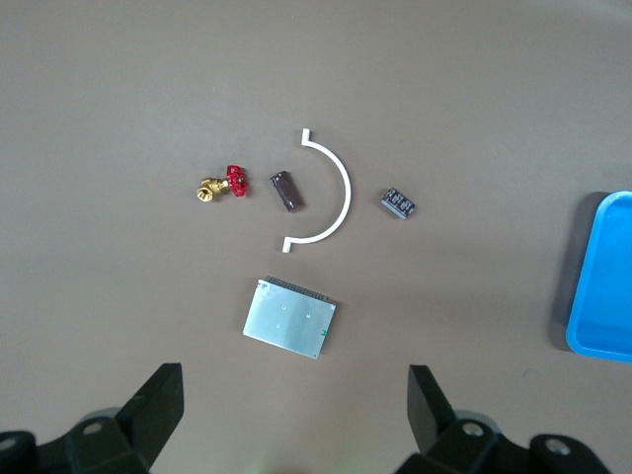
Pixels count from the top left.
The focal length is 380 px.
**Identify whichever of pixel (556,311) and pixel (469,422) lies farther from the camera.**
Pixel (556,311)

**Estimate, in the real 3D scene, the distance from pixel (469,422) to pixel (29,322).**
0.825 metres

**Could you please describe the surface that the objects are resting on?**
The objects are resting on a plain, smooth grey surface.

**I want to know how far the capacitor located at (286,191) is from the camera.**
0.607 metres

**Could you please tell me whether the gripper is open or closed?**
It is open.

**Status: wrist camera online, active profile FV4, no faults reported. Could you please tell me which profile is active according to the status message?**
The active profile is FV4.

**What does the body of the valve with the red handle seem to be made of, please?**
The valve's body seems to be made of brass.

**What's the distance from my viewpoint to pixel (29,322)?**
0.696 metres

